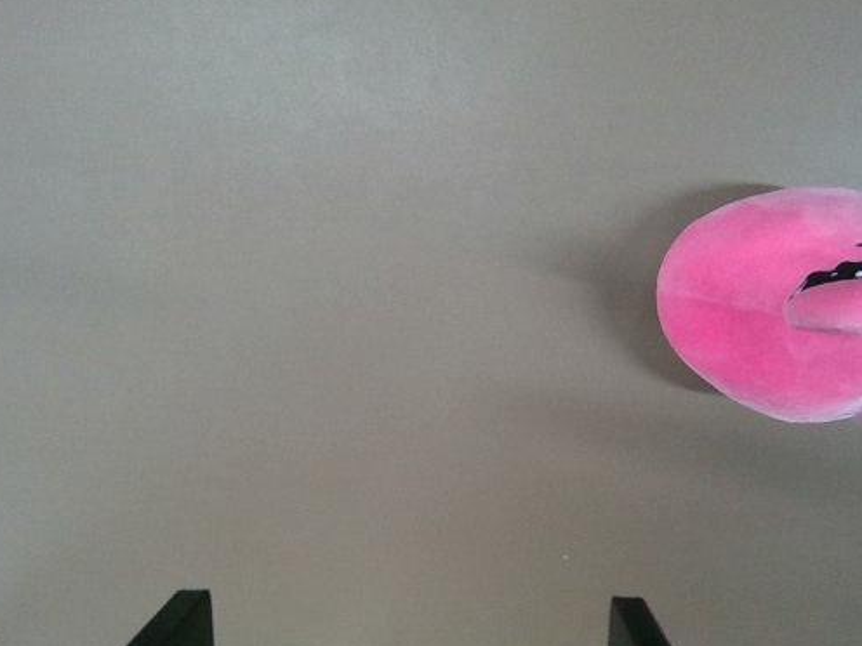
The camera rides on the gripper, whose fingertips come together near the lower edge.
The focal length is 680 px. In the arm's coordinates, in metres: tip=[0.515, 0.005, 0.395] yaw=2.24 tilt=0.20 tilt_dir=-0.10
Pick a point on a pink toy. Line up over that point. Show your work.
Pink toy: at (817, 303)
Spot straight below the gripper: (506, 350)
Offset right in the picture ≈ 0.167 m
Offset up in the picture ≈ 0.058 m
Picture right, in the arm's axes = (cos(yaw), sin(yaw)) = (cos(2.24), sin(2.24)) = (-0.620, 0.784)
Picture up, in the arm's axes = (-sin(yaw), cos(yaw)) = (-0.784, -0.620)
Move = offset right × picture right + offset up × picture up = 0.167 × (-0.620, 0.784) + 0.058 × (-0.784, -0.620) = (-0.149, 0.095) m
Target = tip + move = (0.515, 0.005) + (-0.149, 0.095) = (0.366, 0.100) m
Length of the move = √((-0.149)² + 0.095²) = 0.177 m
Lined up before moving (within 0.02 m)? 0.177 ≥ 0.02, so no
